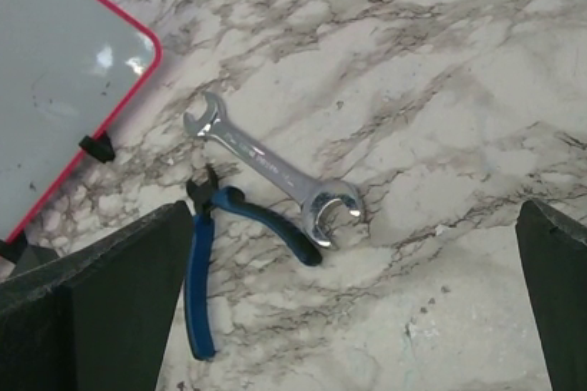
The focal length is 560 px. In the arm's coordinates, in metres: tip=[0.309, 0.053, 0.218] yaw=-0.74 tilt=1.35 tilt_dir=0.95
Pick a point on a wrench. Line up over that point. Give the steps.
Wrench: pixel (317, 194)
Going straight down, the gripper lands at: (549, 314)
Error right in the picture ≈ -0.153 m
Error up in the picture ≈ 0.098 m
Picture right, in the arm's axes = (cos(yaw), sin(yaw)) = (cos(-0.74), sin(-0.74)) = (0.738, -0.674)
Picture up, in the arm's axes = (-sin(yaw), cos(yaw)) = (0.674, 0.738)
Move = error right * picture right + error up * picture up = -0.153 * (0.738, -0.674) + 0.098 * (0.674, 0.738) = (-0.047, 0.175) m
New position = tip + move = (0.309, 0.053) + (-0.047, 0.175) = (0.262, 0.228) m
Length of the move = sqrt((-0.047)^2 + 0.175^2) = 0.181 m
Lined up already (within 0.02 m)? 0.181 >= 0.02, so no
